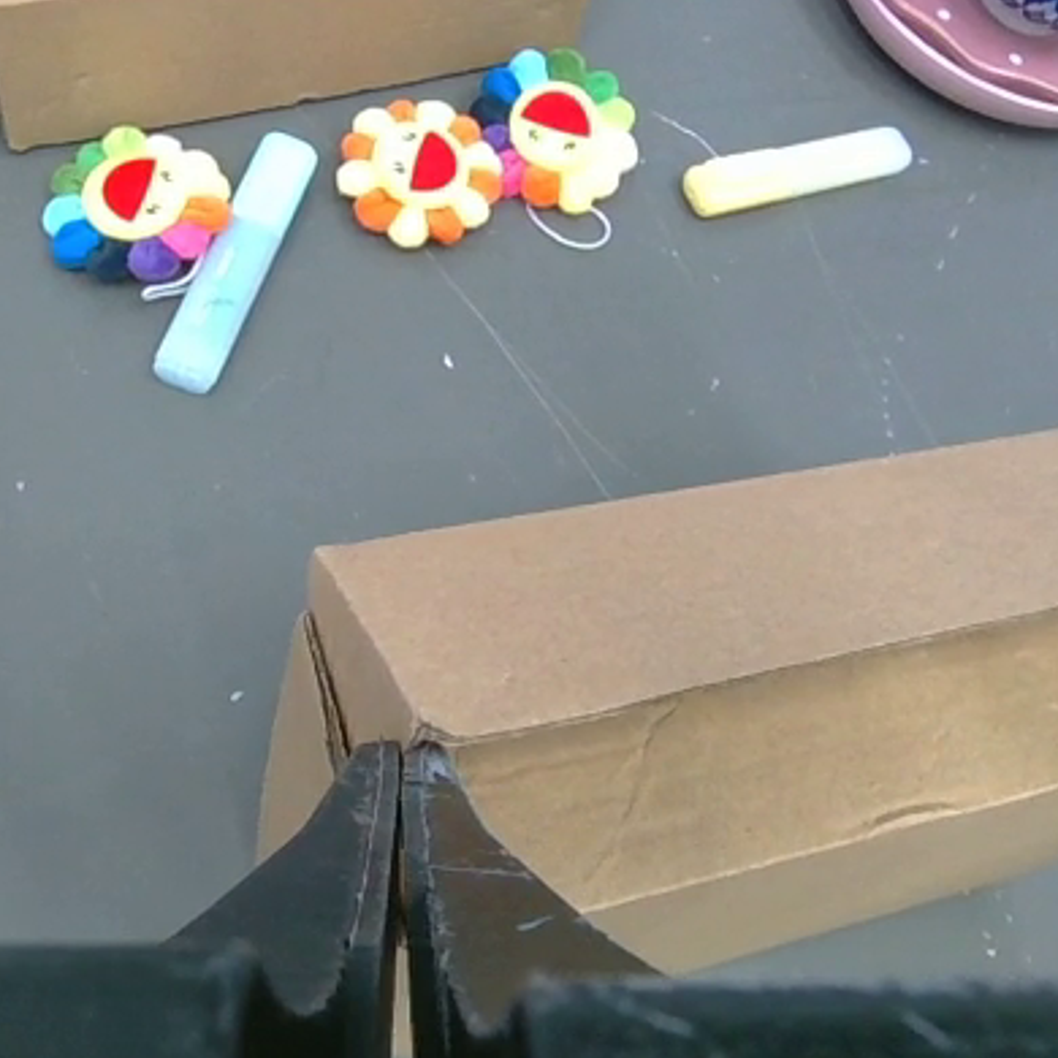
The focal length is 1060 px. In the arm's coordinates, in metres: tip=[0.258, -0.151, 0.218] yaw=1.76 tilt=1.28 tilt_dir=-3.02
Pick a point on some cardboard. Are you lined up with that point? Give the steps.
Cardboard: at (82, 61)
Going straight down, the gripper lands at: (284, 944)
Gap right in the picture ≈ -0.092 m
Gap up in the picture ≈ 0.308 m
Picture right, in the arm's axes = (cos(yaw), sin(yaw)) = (cos(1.76), sin(1.76)) = (-0.188, 0.982)
Picture up, in the arm's axes = (-sin(yaw), cos(yaw)) = (-0.982, -0.188)
Move = gap right × picture right + gap up × picture up = -0.092 × (-0.188, 0.982) + 0.308 × (-0.982, -0.188) = (-0.285, -0.148) m
New position = tip + move = (0.258, -0.151) + (-0.285, -0.148) = (-0.027, -0.299) m
Length of the move = √((-0.285)² + (-0.148)²) = 0.321 m
Lined up (within 0.02 m)? 0.321 ≥ 0.02, so no
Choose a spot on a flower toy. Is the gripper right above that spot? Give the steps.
Flower toy: at (419, 172)
Going straight down, the gripper lands at: (284, 944)
Gap right in the picture ≈ 0.039 m
Gap up in the picture ≈ 0.295 m
Picture right, in the arm's axes = (cos(yaw), sin(yaw)) = (cos(1.76), sin(1.76)) = (-0.188, 0.982)
Picture up, in the arm's axes = (-sin(yaw), cos(yaw)) = (-0.982, -0.188)
Move = gap right × picture right + gap up × picture up = 0.039 × (-0.188, 0.982) + 0.295 × (-0.982, -0.188) = (-0.297, -0.017) m
New position = tip + move = (0.258, -0.151) + (-0.297, -0.017) = (-0.039, -0.168) m
Length of the move = √((-0.297)² + (-0.017)²) = 0.297 m
Lined up (within 0.02 m)? 0.297 ≥ 0.02, so no
